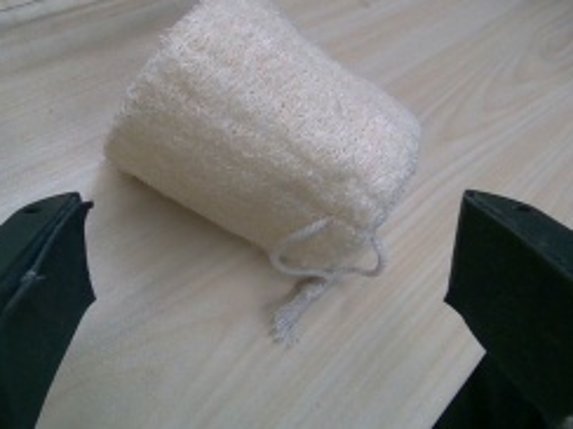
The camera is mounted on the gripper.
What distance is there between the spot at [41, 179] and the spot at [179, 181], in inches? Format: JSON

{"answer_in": 2}

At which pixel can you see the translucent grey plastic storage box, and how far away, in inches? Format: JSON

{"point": null, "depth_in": null}

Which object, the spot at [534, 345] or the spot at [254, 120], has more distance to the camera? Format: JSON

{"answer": "spot at [254, 120]"}

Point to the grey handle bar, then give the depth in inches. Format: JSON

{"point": null, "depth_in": null}

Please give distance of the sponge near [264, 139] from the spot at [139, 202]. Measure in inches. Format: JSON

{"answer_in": 2}

